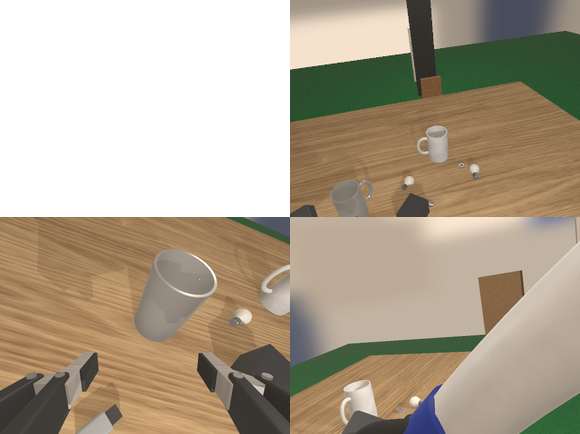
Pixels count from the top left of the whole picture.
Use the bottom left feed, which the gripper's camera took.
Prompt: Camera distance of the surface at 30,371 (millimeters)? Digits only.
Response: 153

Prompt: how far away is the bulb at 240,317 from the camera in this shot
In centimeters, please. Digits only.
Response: 24.9

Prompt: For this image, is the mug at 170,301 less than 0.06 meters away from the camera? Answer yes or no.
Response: No.

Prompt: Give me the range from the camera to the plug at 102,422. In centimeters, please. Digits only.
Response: 13.3

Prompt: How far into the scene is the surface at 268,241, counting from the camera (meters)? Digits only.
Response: 0.554

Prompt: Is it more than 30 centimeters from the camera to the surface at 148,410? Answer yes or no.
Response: No.

